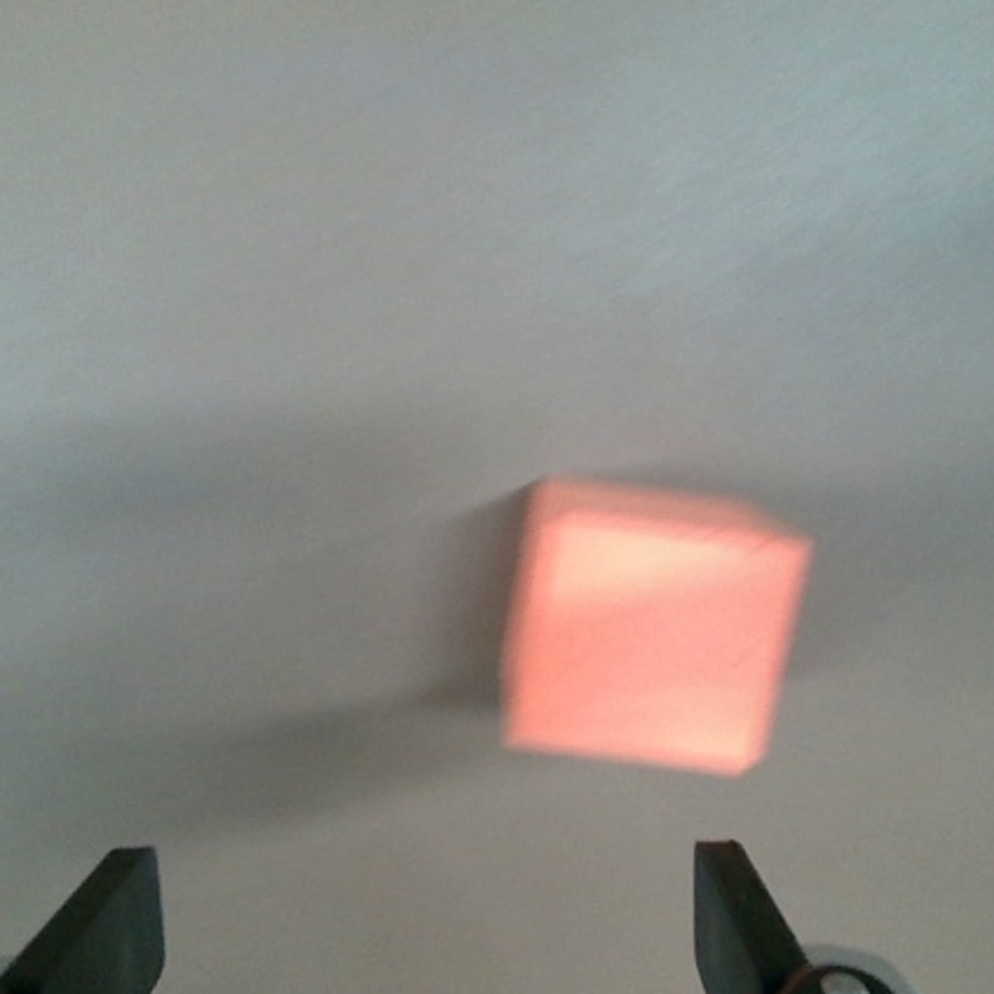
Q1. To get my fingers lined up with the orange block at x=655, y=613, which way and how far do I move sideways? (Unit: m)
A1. I'd say 0.052 meters to the right.

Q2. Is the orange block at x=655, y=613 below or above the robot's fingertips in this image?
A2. The orange block at x=655, y=613 appears above the robot's fingertips in the image.

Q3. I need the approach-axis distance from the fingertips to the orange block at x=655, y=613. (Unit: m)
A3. 0.063 meters ahead.

